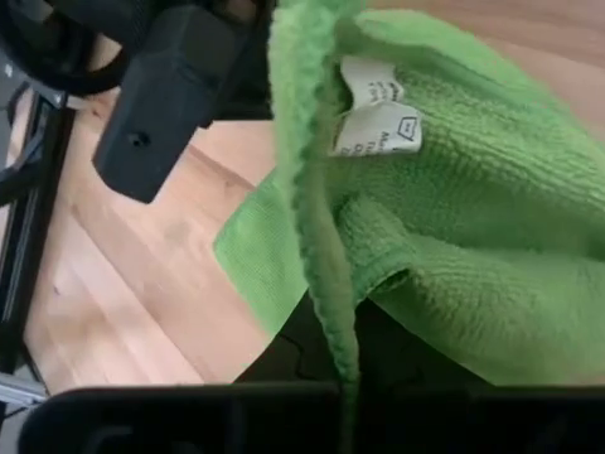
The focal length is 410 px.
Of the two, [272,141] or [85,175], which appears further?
[85,175]

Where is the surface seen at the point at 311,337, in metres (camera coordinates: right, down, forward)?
(0.002, 0.020, 0.073)

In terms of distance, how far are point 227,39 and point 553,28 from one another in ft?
0.418

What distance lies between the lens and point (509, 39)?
169 mm

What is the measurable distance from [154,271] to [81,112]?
8.20 inches

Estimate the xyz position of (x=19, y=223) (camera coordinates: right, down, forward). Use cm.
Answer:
(-32.1, -0.4, 45.8)

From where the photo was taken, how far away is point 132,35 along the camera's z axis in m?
0.161

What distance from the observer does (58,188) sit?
0.446 metres

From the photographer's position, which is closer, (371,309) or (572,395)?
(572,395)

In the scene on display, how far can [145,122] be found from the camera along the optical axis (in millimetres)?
133

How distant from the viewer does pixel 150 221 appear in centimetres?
33.0

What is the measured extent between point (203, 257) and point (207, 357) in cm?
6.9

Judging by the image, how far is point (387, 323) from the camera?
0.080 meters

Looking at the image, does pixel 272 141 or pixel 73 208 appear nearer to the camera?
pixel 272 141

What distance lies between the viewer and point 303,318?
0.082 meters

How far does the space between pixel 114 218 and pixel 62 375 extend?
0.638ft

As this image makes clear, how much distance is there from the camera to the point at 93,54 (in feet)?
1.308
